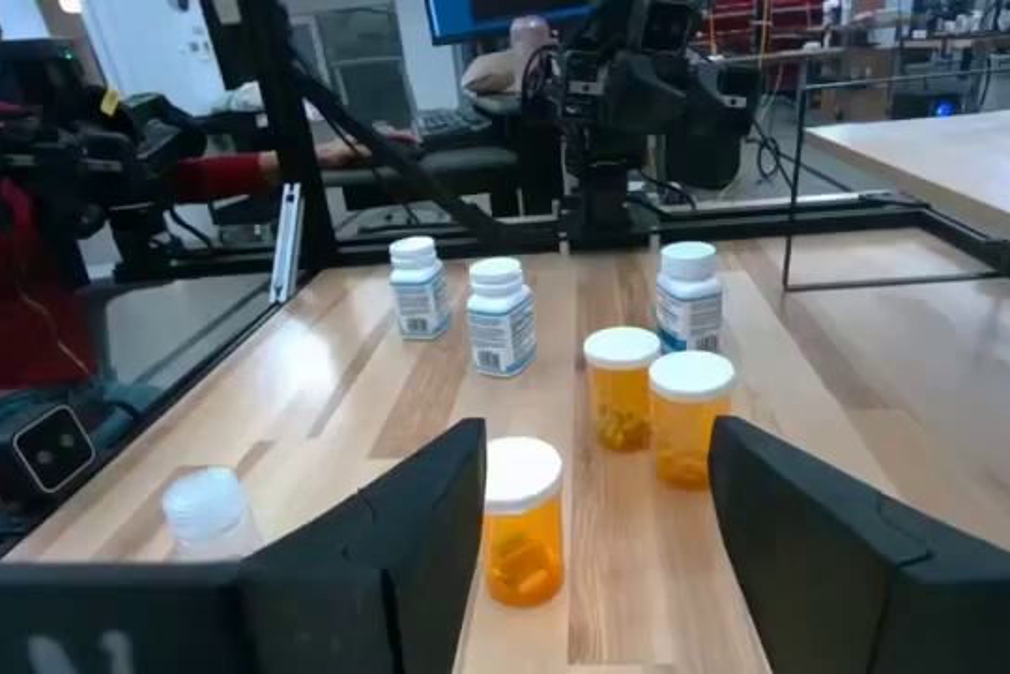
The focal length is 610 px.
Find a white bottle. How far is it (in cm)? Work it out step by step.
Location: (502, 296)
Edges: (468, 319), (531, 315)
Size in pixels = √((531 - 468)² + (319 - 315)²) = 63 px
True size ≈ 5.0 cm
Distance = focal length · true size / size in pixels = 610 · 5.0 / 63 = 48.4 cm
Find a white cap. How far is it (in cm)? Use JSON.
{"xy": [522, 457], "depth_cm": 27.2}
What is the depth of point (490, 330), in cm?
45.9
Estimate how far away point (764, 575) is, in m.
0.085
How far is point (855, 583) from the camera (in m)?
0.065
